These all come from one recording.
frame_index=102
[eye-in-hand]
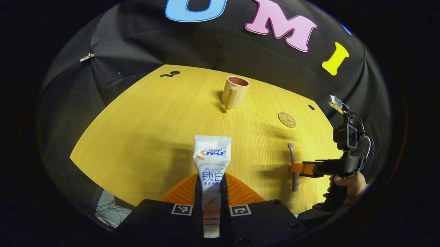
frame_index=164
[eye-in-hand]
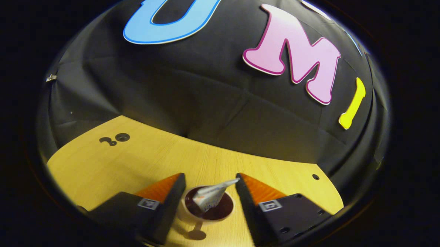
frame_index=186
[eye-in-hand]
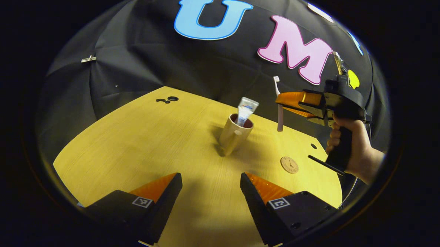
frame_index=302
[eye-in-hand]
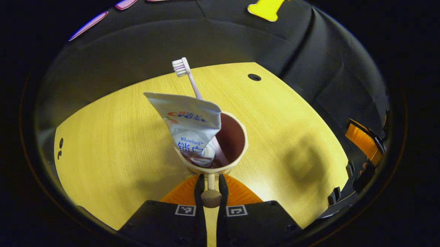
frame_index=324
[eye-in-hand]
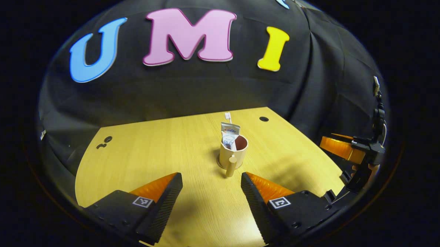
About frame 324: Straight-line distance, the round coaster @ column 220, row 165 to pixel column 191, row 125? approx. 257mm
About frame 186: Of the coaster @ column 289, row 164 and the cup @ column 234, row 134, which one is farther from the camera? the coaster
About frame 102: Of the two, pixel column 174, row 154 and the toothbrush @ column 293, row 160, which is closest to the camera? pixel column 174, row 154
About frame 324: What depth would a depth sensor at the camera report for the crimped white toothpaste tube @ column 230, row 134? approx. 277mm
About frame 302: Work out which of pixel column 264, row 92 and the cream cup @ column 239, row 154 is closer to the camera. the cream cup @ column 239, row 154
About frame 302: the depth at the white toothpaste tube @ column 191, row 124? approx. 89mm
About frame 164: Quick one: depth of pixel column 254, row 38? approx. 206mm
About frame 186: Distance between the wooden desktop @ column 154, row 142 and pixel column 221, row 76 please approx. 432mm
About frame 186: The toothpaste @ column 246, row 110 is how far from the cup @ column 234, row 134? approx. 83mm
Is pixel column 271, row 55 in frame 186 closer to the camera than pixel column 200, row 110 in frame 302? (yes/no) no
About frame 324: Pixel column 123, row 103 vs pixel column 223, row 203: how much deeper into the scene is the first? approx. 155mm
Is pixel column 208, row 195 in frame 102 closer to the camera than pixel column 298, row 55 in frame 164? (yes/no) yes
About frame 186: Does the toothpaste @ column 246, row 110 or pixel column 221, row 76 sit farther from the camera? pixel column 221, row 76
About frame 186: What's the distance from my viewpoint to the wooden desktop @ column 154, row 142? approx. 280mm
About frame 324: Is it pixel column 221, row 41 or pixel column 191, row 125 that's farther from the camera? pixel column 191, row 125
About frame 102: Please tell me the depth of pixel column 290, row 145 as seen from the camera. approx. 330mm
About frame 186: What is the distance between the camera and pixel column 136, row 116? approx. 338mm
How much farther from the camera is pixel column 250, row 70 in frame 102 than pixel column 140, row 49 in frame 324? 336mm
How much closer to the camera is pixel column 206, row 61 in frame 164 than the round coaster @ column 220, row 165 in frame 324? 85mm
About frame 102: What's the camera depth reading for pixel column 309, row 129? approx. 424mm
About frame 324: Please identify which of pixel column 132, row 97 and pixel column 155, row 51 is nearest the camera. pixel column 155, row 51
